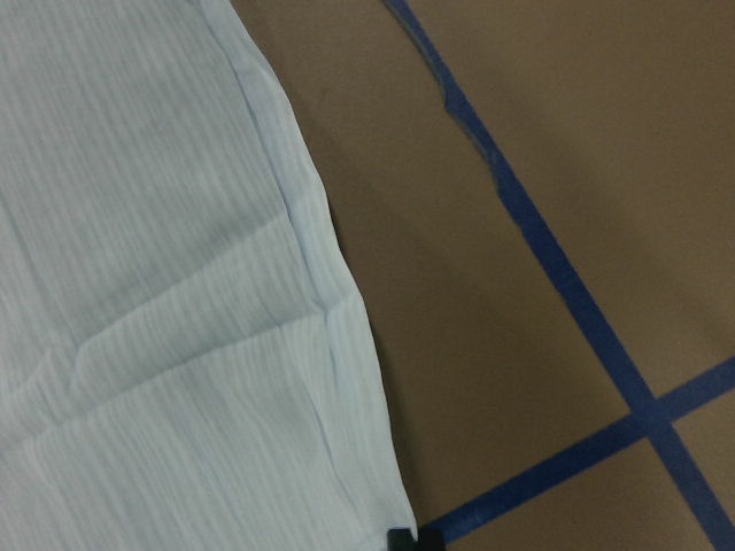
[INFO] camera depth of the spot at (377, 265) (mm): 214
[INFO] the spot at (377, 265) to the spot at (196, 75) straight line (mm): 113
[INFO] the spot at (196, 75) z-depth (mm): 228
